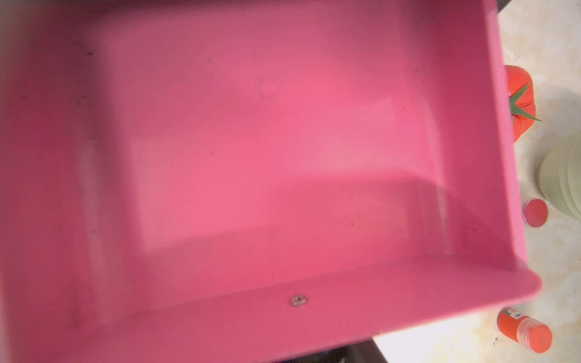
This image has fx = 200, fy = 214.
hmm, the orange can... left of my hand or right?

Right

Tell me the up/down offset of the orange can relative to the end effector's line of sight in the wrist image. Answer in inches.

Down by 5.8 in

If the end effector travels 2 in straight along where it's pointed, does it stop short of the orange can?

Yep

